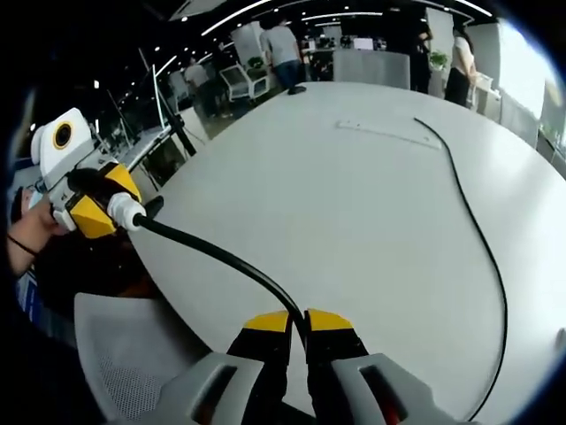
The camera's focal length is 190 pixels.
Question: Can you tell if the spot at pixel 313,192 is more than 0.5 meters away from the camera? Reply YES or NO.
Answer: NO

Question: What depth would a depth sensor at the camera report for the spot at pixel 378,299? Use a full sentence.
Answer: The picture puts the spot at pixel 378,299 at a depth of 0.200 meters.

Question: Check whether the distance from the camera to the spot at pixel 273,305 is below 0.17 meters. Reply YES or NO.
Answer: NO

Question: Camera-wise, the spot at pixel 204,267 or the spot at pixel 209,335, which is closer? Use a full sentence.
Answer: The spot at pixel 204,267 and the spot at pixel 209,335 differ in depth, and the closer of them is the spot at pixel 209,335.

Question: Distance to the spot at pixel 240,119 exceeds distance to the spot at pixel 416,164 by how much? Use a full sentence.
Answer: The distance from the camera to the spot at pixel 240,119 exceeds that to the spot at pixel 416,164 by 0.369 meters.

